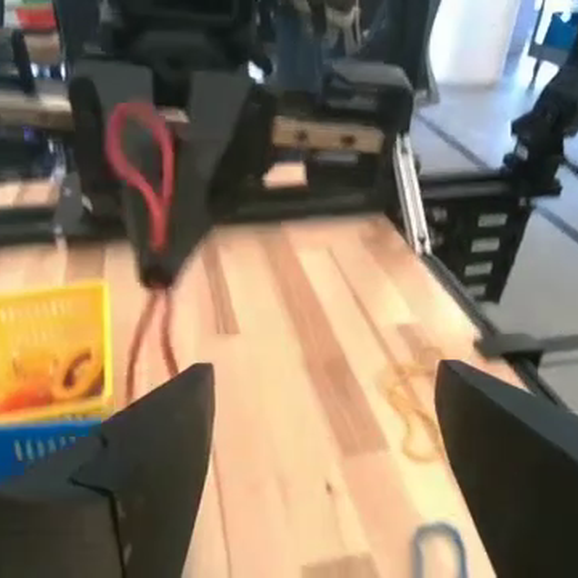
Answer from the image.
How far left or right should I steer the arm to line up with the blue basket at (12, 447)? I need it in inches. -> 7.4 in left
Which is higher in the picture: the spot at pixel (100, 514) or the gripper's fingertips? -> the gripper's fingertips
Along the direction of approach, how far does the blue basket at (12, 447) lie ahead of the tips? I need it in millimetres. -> 184 mm
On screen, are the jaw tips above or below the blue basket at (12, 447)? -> above
